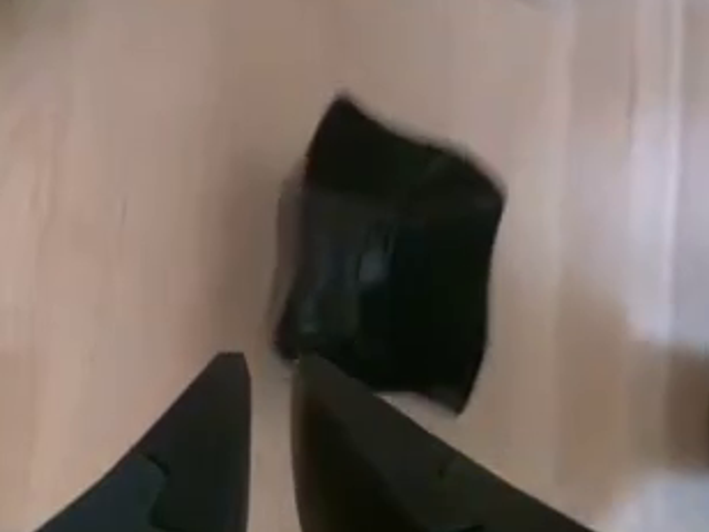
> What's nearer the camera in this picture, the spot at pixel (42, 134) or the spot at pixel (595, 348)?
Depth-wise, of the spot at pixel (42, 134) and the spot at pixel (595, 348), the nearer is the spot at pixel (42, 134).
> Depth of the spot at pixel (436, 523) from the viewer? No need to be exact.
Seen from the camera, the spot at pixel (436, 523) lies at a depth of 64 millimeters.
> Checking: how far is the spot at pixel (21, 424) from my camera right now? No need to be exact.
In this image, the depth of the spot at pixel (21, 424) is roughly 196 millimeters.
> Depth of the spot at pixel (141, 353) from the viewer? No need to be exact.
The distance from the camera to the spot at pixel (141, 353) is 222 millimeters.
